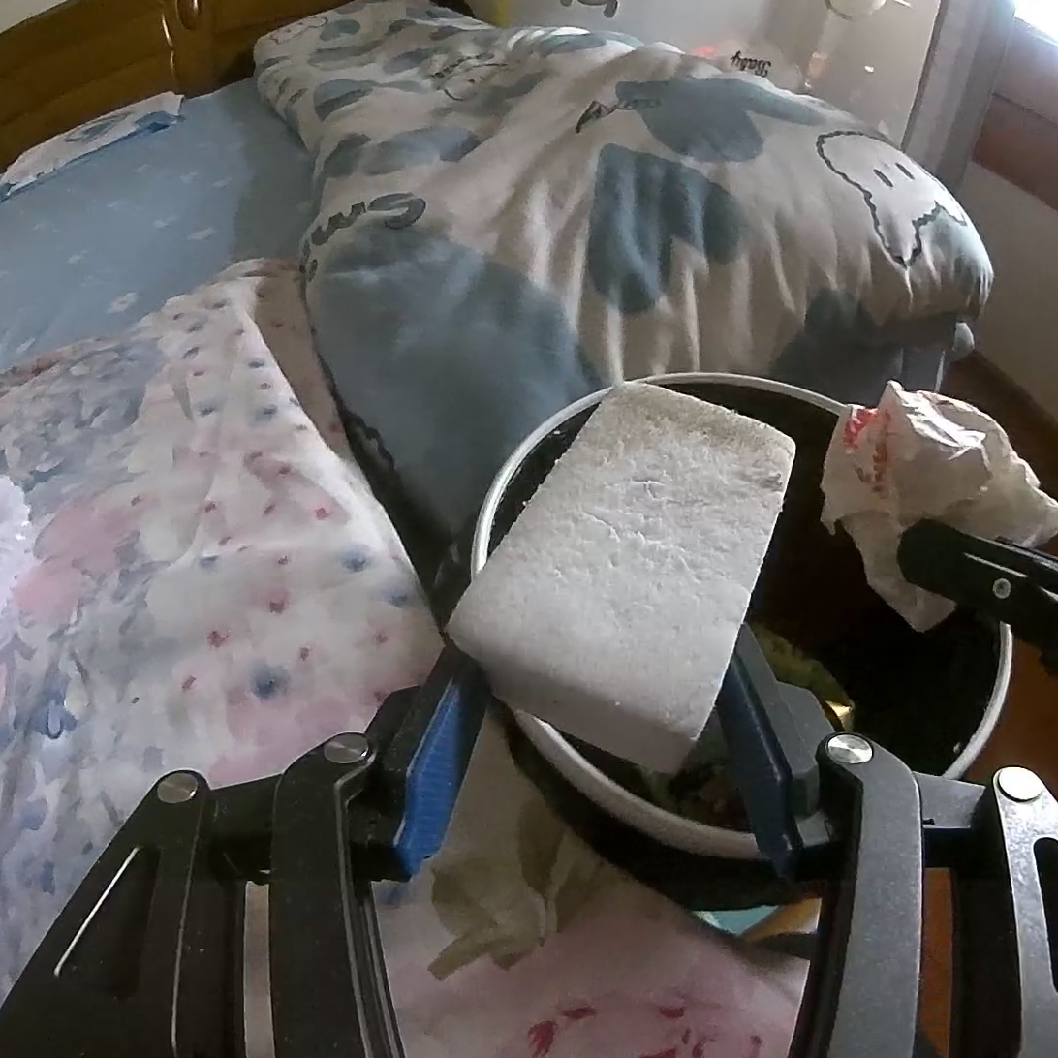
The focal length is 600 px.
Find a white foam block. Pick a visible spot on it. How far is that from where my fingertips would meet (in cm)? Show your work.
Where the fingertips would meet: at (594, 641), depth: about 13.1 cm
White foam block: at (635, 567), depth: about 10.6 cm
Ahead = object depth - fingertip depth = 10.6 - 13.1 = -2.5 cm
Right of the fingertips: about 0.7 cm
Down from the fingertips: about -2.0 cm
Distance = sqrt(ahead^2 + right^2 + down^2) = sqrt((-2.5)^2 + 0.7^2 + (-2.0)^2) = 3.3 cm
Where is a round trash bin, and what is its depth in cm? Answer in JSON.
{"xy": [996, 691], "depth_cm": 16.1}
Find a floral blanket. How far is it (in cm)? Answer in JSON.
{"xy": [168, 544], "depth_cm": 19.7}
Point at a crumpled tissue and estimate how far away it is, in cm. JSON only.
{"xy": [918, 474], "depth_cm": 14.2}
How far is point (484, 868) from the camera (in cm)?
13.6
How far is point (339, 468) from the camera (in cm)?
24.1
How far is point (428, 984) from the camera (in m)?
0.11
